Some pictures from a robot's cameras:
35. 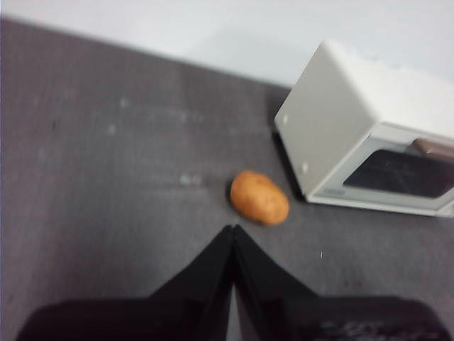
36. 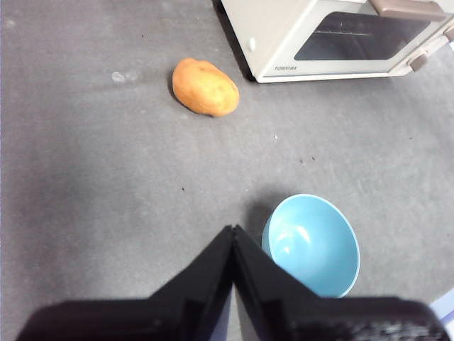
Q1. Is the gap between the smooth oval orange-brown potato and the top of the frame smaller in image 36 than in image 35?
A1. yes

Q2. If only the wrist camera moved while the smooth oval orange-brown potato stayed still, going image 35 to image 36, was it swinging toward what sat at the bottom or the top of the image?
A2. the bottom

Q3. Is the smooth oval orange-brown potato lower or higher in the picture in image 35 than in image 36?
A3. lower

